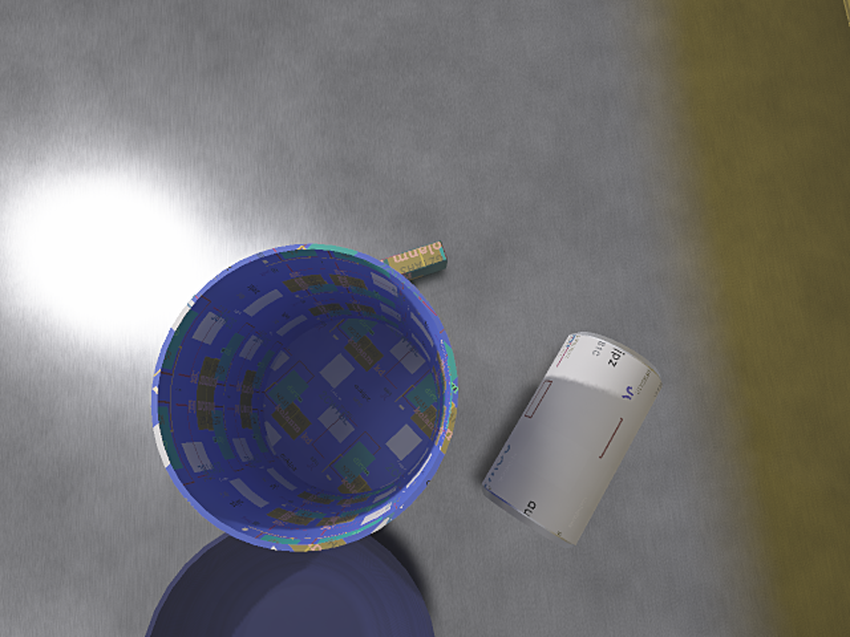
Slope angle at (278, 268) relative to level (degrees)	90°
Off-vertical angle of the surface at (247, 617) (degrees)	89°
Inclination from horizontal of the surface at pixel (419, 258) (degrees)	0°
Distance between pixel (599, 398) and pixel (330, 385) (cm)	17.8 cm
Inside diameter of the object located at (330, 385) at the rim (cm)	12.0 cm
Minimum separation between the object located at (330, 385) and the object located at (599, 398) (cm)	3.9 cm
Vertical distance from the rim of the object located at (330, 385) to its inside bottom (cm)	16.0 cm
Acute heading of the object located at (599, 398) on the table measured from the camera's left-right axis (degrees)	58°
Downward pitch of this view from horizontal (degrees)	79°
